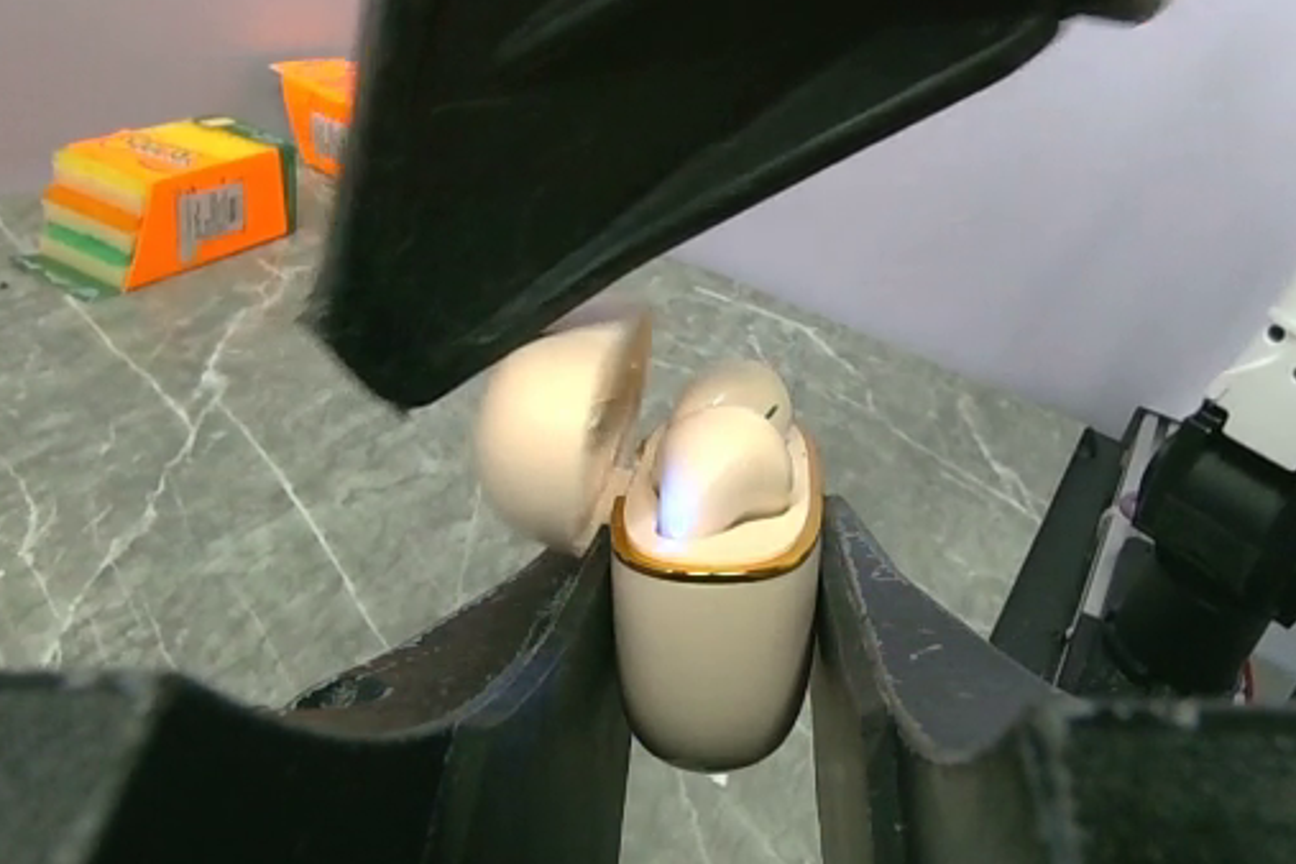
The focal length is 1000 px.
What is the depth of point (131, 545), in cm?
43.4
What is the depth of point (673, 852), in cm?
36.6
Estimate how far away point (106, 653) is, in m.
0.386
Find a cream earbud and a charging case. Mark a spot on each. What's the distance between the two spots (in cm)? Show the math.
Cream earbud: pixel (727, 458), depth ≈ 10.3 cm
Charging case: pixel (714, 612), depth ≈ 9.9 cm
Difference across the image ≈ 1.5 cm
Depth difference = 10.3 - 9.9 = 0.4 cm
Straight-line distance = √(difference across the image² + depth difference²) = √(1.5² + 0.4²) = 1.6 cm
